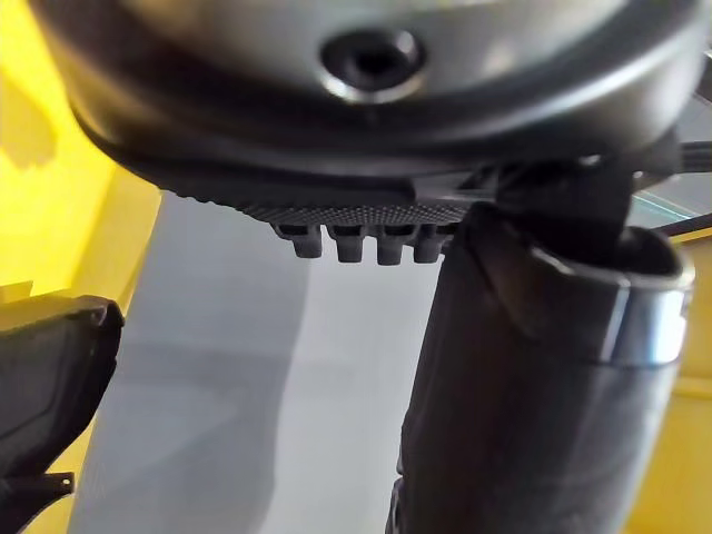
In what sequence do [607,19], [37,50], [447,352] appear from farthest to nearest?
[37,50] → [447,352] → [607,19]

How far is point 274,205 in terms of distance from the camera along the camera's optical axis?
2.71 inches

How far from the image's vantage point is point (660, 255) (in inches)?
1.84

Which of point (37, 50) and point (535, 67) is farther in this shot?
point (37, 50)

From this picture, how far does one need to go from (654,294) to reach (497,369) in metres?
0.023

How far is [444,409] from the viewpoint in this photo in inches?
2.54

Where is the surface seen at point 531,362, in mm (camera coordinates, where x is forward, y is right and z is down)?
(49, 24, 11)

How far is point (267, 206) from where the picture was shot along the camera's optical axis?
6.9cm

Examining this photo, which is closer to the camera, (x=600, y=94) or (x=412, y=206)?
(x=600, y=94)

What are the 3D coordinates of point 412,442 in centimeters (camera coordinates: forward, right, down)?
(7.4, 0.9, 3.5)

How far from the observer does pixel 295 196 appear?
62mm

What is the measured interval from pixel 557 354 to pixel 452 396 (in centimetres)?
2.2

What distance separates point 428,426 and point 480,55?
0.064 meters

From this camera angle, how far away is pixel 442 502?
6.7cm

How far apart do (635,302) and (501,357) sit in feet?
0.063

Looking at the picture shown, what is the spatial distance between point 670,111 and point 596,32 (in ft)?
0.050

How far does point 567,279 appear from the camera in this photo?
0.148 ft

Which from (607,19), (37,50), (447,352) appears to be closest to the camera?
(607,19)

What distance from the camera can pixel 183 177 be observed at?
5.7 centimetres

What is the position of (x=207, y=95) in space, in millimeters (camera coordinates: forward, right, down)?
(46, -23, -26)

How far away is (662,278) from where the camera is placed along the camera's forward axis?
44mm

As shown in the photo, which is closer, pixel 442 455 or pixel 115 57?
pixel 115 57
